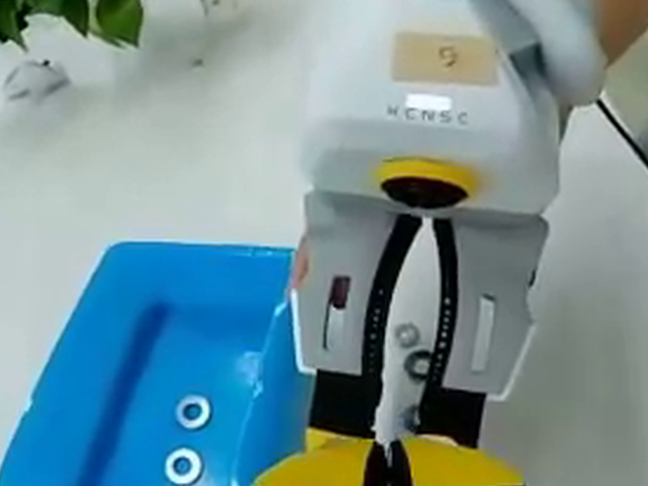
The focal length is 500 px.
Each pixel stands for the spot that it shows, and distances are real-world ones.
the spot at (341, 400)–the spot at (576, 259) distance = 20.3 centimetres
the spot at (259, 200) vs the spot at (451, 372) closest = the spot at (451, 372)
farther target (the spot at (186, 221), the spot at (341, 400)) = the spot at (186, 221)
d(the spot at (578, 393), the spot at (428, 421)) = 11.8 centimetres
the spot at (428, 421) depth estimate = 15.8 centimetres
